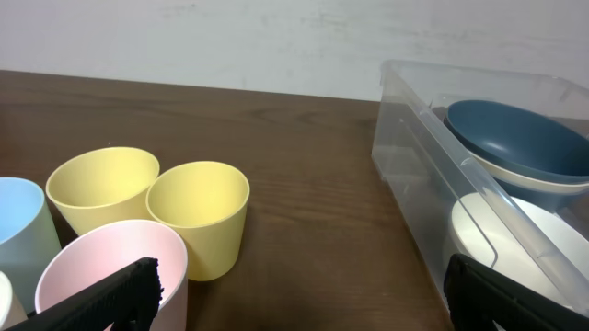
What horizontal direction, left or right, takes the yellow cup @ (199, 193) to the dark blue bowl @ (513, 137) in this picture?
right
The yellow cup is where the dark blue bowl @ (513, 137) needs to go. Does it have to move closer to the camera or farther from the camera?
closer
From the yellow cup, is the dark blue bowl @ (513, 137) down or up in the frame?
up
